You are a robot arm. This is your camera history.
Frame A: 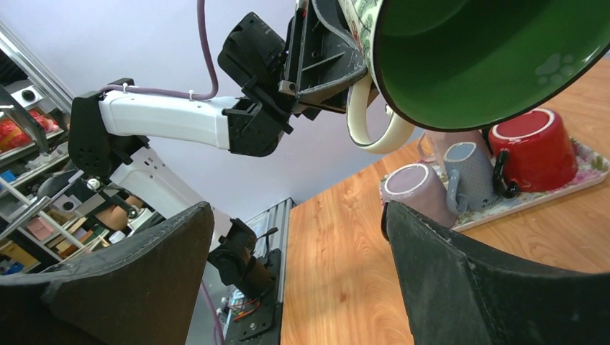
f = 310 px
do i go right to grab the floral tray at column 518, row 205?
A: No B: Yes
B: Yes
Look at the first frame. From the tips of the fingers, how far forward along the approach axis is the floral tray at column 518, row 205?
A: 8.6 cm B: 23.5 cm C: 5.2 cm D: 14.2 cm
D: 14.2 cm
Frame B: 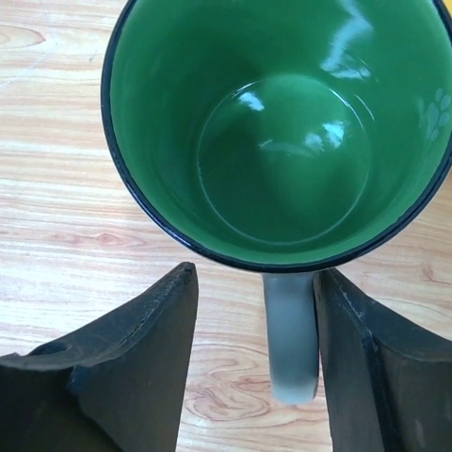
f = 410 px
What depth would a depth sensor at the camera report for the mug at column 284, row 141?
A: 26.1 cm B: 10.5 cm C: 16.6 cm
C: 16.6 cm
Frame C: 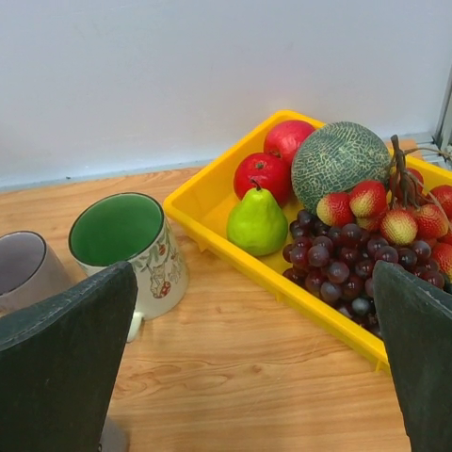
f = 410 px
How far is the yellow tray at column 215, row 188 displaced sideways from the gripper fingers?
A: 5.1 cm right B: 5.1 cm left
B: 5.1 cm left
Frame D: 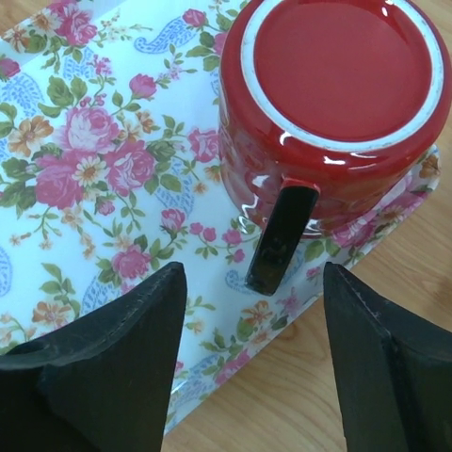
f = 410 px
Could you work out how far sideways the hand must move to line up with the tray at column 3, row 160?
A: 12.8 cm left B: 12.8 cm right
A: 12.8 cm left
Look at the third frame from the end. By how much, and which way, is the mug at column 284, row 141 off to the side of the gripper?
1.8 cm right
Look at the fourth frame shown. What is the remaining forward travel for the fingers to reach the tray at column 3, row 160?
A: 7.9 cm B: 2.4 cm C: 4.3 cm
A: 7.9 cm
